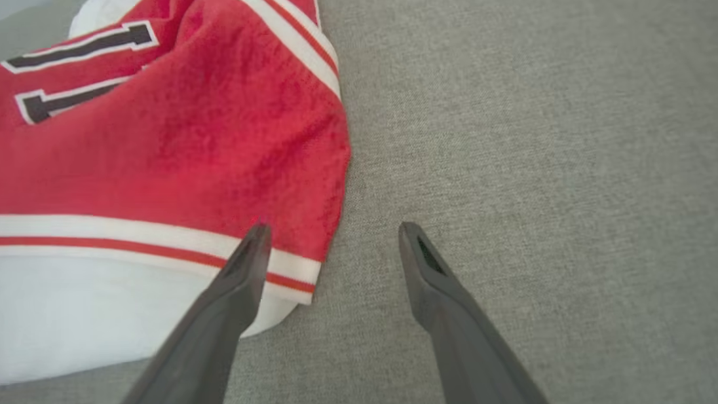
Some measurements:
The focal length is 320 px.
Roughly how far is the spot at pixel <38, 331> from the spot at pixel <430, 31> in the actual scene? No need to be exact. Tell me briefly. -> About 221 millimetres, straight-line.
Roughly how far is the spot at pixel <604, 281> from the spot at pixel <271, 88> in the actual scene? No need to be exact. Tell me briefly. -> About 145 millimetres, straight-line.
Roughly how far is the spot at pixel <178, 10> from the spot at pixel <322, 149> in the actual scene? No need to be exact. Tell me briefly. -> About 88 millimetres, straight-line.
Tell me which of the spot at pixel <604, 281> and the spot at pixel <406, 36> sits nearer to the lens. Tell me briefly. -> The spot at pixel <604, 281> sits closer.
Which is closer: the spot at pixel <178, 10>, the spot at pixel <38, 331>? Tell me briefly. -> I'd say the spot at pixel <38, 331>.
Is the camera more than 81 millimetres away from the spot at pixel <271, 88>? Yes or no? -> Yes.
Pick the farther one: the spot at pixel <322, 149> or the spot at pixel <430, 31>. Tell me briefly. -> The spot at pixel <430, 31> is deeper.
